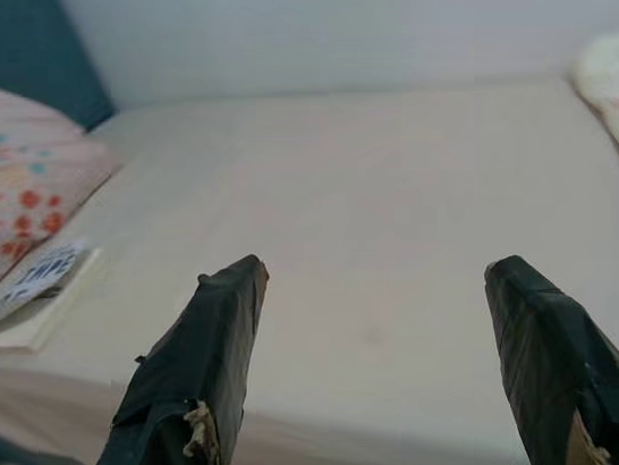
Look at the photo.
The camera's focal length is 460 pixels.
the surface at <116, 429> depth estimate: 6.4 cm.
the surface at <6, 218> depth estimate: 83.4 cm.
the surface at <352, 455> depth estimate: 42.7 cm.
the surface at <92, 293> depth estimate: 70.5 cm.
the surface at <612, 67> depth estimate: 78.1 cm.
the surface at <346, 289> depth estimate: 55.8 cm.
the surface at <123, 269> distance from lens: 73.2 cm.
